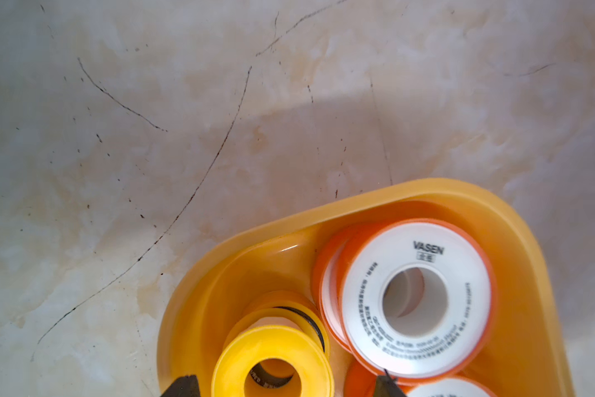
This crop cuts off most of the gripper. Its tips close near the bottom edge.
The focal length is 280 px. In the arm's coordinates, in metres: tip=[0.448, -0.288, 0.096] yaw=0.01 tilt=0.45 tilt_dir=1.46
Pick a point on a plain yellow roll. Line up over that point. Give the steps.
Plain yellow roll: pixel (229, 388)
Spot straight below the gripper: (274, 353)
Gap right in the image ≈ -0.020 m
Gap up in the image ≈ -0.014 m
Image right, in the arm's axes = (cos(yaw), sin(yaw)) = (cos(0.01), sin(0.01)) = (1.000, 0.010)
Image up, in the arm's axes = (-sin(yaw), cos(yaw)) = (-0.010, 1.000)
Move = gap right × image right + gap up × image up = -0.020 × (1.000, 0.010) + (-0.014) × (-0.010, 1.000) = (-0.020, -0.014) m
Target = tip + move = (0.448, -0.288) + (-0.020, -0.014) = (0.428, -0.302) m
Length of the move = √((-0.020)² + (-0.014)²) = 0.024 m
Lined up to begin with (within 0.02 m)? 0.024 ≥ 0.02, so no
